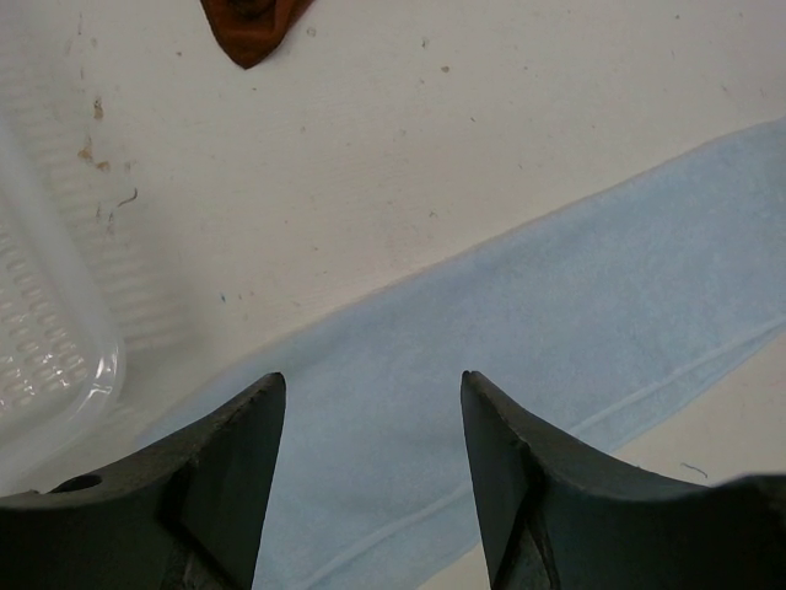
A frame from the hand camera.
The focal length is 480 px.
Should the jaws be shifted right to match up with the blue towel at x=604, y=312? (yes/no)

yes

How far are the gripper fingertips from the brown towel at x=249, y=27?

31.1 centimeters

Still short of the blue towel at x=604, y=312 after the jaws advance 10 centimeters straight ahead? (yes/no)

yes

